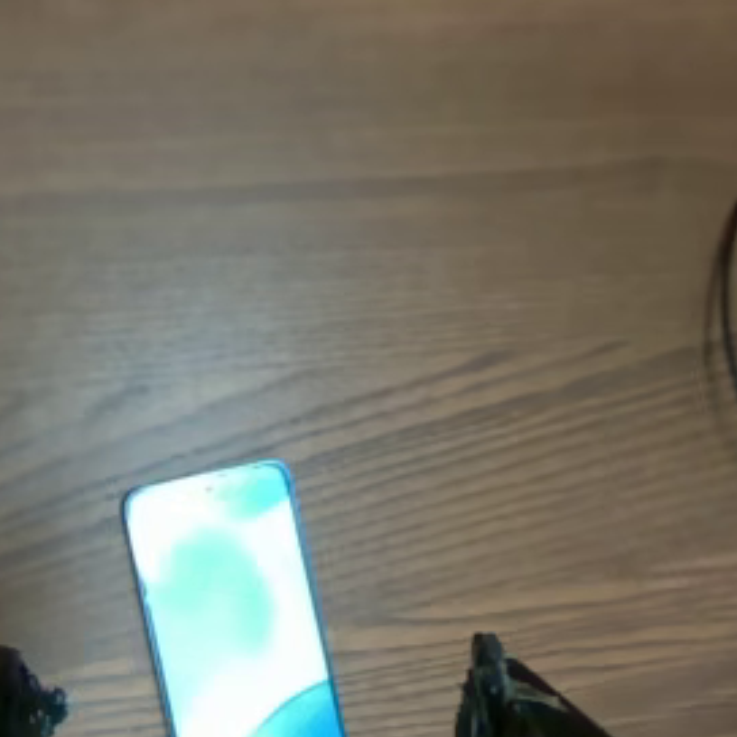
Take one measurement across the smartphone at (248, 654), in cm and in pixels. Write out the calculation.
Real size ≈ 7.5 cm
Edge pixels: (157, 674), (324, 639)
Size in the image = √((324 - 157)² + (674 - 639)²) = 171 px
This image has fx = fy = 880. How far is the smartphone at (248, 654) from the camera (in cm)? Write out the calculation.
Distance = focal length · real size / size in the image = 880 · 7.5 / 171 = 38.6 cm
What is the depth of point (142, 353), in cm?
40.1
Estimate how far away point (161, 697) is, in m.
0.382
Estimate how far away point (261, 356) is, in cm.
41.5
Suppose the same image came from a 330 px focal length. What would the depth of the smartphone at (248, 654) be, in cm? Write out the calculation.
Distance = focal length · real size / size in the image = 330 · 7.5 / 171 = 14.5 cm
